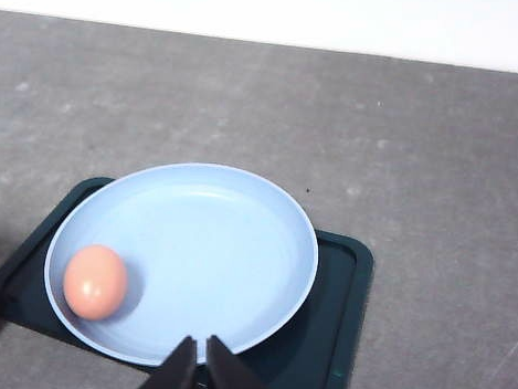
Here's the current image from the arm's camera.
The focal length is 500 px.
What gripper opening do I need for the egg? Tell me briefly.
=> Looks like 4.4 cm.
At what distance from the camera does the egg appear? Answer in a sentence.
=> I'd say 33.3 cm.
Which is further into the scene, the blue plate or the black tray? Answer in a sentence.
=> The farther one is the blue plate.
